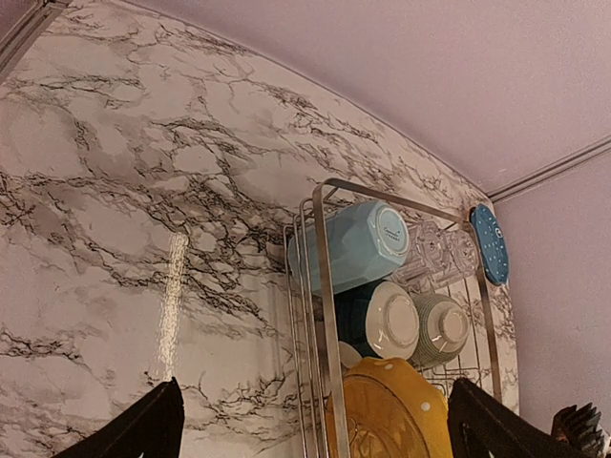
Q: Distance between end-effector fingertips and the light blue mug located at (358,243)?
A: approximately 7.6 in
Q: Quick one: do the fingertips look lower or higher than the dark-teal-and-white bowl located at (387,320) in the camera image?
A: lower
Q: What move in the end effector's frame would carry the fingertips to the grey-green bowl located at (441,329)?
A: 6.6 in right, 7.3 in down, 9.3 in forward
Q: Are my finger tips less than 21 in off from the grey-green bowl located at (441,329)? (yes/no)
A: yes
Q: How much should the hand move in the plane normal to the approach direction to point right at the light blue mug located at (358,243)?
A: 1.5 in right, 1.4 in down
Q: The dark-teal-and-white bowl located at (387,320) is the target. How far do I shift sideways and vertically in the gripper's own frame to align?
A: 3.0 in right, 4.9 in down
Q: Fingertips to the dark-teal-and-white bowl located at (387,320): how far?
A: approximately 9.4 in
